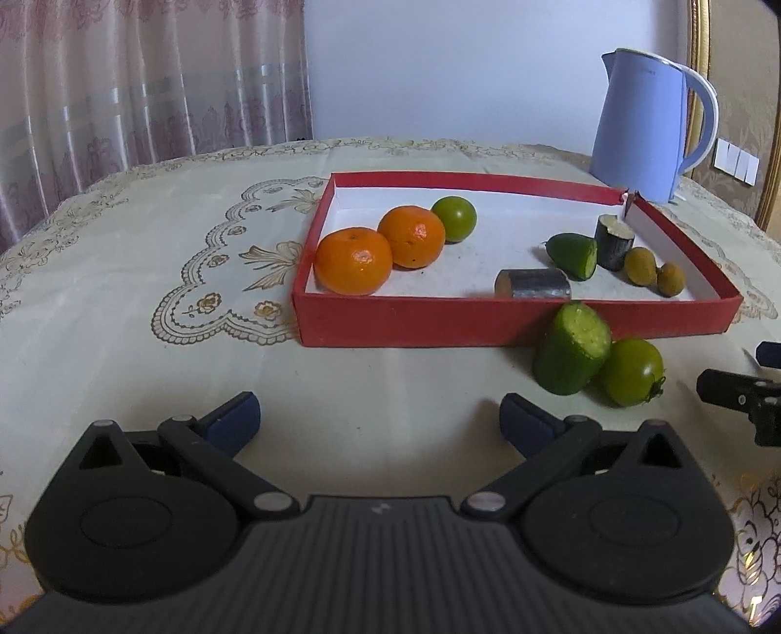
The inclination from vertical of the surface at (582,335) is 68°.
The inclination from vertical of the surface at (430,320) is 4°.
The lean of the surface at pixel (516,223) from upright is 88°.
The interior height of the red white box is 0.031 m.
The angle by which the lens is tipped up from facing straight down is 50°.
